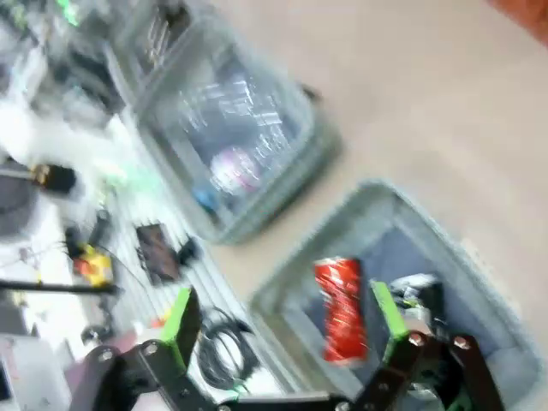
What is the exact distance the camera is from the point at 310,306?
384 millimetres

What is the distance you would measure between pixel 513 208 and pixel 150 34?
0.839 meters

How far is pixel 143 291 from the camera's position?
75.4 cm

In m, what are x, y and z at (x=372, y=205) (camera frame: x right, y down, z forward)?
(0.113, -0.007, 0.348)

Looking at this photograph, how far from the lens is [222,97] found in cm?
50.7

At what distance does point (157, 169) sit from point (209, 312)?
341 mm

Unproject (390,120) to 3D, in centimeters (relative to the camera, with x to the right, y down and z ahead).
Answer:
(15.1, -12.0, 37.2)

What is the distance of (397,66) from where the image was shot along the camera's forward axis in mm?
374

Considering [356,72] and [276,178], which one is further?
[356,72]

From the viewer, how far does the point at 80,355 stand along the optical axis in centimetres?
68.9

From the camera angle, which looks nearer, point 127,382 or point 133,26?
point 127,382

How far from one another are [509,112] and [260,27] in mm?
438

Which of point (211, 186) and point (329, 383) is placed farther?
point (211, 186)

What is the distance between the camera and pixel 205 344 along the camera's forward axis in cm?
61.3

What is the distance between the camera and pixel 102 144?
0.775 metres

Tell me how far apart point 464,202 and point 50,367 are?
1.102 meters

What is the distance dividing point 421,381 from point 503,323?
268 mm

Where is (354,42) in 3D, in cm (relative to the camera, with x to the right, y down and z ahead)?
(12.1, -25.7, 41.0)

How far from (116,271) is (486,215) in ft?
2.970

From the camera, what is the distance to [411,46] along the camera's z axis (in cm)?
36.7

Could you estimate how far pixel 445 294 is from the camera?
0.303 meters

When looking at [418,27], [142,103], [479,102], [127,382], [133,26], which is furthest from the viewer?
[133,26]

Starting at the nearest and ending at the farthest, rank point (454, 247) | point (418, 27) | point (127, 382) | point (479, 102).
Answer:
point (127, 382), point (454, 247), point (479, 102), point (418, 27)
